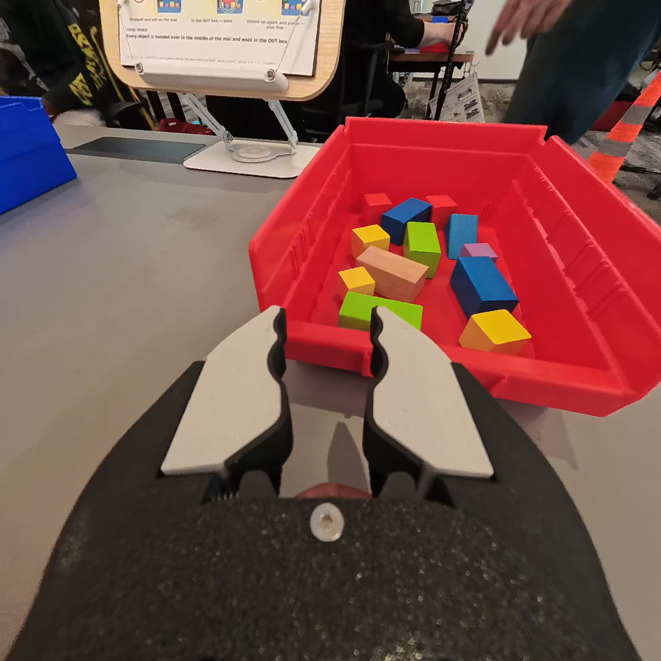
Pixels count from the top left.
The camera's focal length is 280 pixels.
> Between point x=539, y=273 and the grey table at x=125, y=268, which is further from where the shot was taken?
the grey table at x=125, y=268
> Does the red bin at x=590, y=286 lie farther from the camera than point x=421, y=553? Reply YES or NO.
YES
> Straight-line distance, the grey table at x=125, y=268 to the red bin at x=590, y=286?
41.4cm
